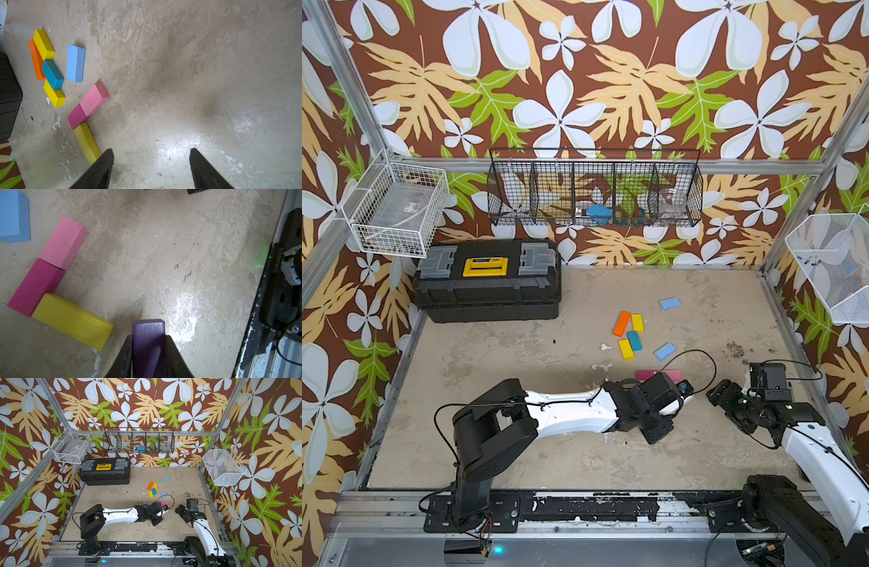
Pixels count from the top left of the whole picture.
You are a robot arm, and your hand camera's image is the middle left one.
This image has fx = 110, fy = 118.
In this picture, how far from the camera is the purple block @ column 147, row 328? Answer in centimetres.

9.2 centimetres

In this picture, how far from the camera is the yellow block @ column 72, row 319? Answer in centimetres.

12.5 centimetres

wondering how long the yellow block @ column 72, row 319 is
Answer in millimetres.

90 millimetres

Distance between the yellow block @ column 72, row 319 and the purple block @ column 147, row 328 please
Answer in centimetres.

9.6 centimetres

